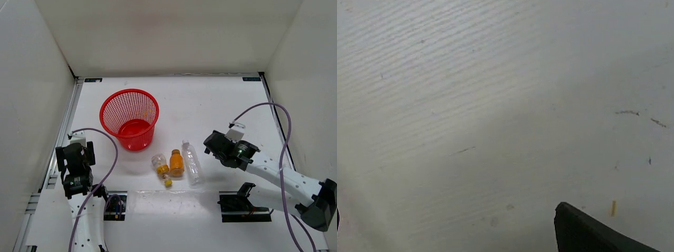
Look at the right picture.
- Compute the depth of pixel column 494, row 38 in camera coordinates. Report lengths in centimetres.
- 26 cm, roughly.
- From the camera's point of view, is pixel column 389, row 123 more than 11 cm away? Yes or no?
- yes
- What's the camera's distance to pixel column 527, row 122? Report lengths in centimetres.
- 26 cm or so.
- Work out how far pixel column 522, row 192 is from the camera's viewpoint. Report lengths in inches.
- It's about 10 in away.
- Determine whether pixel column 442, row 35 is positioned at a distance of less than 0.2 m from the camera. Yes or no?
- no
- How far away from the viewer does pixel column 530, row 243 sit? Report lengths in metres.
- 0.26 m from the camera.
